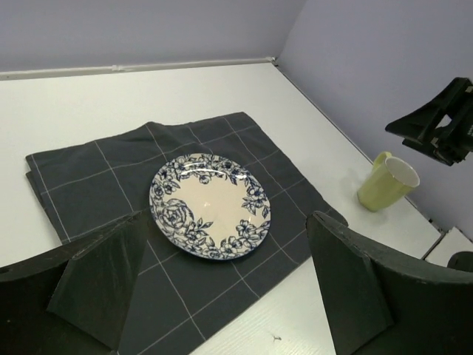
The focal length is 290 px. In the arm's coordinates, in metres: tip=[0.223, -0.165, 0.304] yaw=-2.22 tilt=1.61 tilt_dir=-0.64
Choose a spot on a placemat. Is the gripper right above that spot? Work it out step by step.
Placemat: pixel (87, 185)
Where the gripper would land: (158, 341)
Offset right in the image: about -0.146 m
Offset up in the image: about 0.202 m
Image right, in the arm's axes = (cos(yaw), sin(yaw)) = (cos(-2.22), sin(-2.22)) = (-0.605, -0.797)
Image up, in the arm's axes = (-sin(yaw), cos(yaw)) = (0.797, -0.605)
Move = offset right * image right + offset up * image up = -0.146 * (-0.605, -0.797) + 0.202 * (0.797, -0.605) = (0.249, -0.006) m
Goal = tip + move = (0.223, -0.165) + (0.249, -0.006) = (0.472, -0.171) m
Distance to move = sqrt(0.249^2 + (-0.006)^2) = 0.249 m
Lined up (within 0.02 m)? 0.249 >= 0.02, so no
